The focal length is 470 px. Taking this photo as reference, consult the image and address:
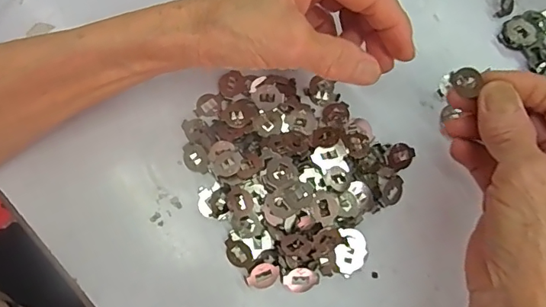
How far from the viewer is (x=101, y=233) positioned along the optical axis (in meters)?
0.276

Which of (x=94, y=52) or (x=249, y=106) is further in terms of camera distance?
(x=249, y=106)

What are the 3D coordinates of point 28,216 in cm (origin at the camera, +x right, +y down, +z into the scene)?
(-14.9, 3.9, 26.9)

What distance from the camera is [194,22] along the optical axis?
0.774 feet

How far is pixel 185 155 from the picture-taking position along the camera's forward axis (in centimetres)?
29.2

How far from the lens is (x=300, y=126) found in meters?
0.304

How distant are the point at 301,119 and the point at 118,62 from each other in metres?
0.121

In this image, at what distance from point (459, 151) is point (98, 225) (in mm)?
216

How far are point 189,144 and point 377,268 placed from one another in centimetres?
13.7

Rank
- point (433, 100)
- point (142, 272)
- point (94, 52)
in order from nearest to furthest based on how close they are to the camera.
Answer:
point (94, 52)
point (142, 272)
point (433, 100)

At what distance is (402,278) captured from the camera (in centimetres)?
29.5

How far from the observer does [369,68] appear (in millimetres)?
263

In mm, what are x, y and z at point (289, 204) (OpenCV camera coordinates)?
(9, 29, 275)

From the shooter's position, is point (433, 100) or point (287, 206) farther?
point (433, 100)

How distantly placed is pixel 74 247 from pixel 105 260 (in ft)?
0.068

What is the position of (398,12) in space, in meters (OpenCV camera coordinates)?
(0.063, -0.073, 0.249)

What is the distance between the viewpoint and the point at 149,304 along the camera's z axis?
269 millimetres

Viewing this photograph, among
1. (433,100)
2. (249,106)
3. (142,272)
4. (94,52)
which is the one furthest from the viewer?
(433,100)

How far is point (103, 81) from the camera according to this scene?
25.5 centimetres

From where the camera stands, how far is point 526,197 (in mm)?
221

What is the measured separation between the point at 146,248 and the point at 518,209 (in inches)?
7.60

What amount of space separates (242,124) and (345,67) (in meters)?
0.076
